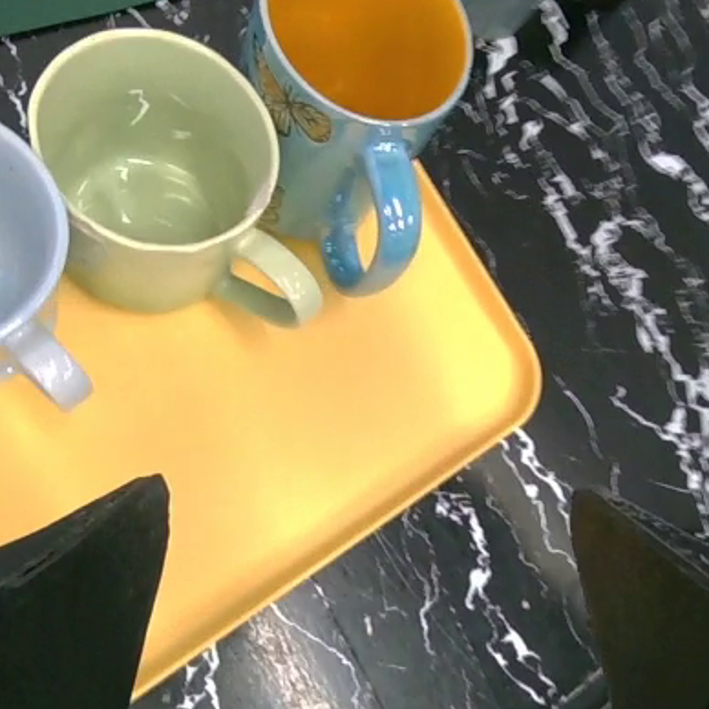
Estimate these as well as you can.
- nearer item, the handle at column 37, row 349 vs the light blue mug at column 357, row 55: the handle
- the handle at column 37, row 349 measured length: 0.03 m
